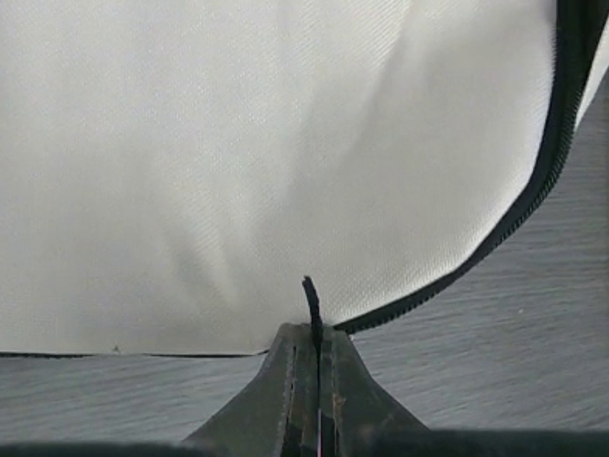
Prompt: Of pixel [24, 161] and pixel [141, 428], which is a longer way from the camera?
[A] pixel [141, 428] [B] pixel [24, 161]
Response: A

Prompt: Tell me how far it is between pixel [594, 37] and pixel [434, 178].
[A] 4.5 cm [B] 7.7 cm [C] 13.1 cm [D] 2.7 cm
Response: B

Prompt: How far from pixel [231, 236] is pixel [141, 428]?
[A] 7.5 cm [B] 5.2 cm [C] 3.6 cm
Response: A

Prompt: Pixel [594, 37] — depth?
[A] 14.0 cm [B] 21.6 cm
Response: B

Prompt: Check: pixel [130, 236] nearer than 30 cm to camera?
[A] No [B] Yes
Response: B

Prompt: Quick one: depth of pixel [434, 178]?
[A] 35.0 cm [B] 21.2 cm
Response: B

Prompt: How far does pixel [217, 92] lie from the point of view of this shot?
[A] 19.9 cm [B] 9.6 cm
Response: A

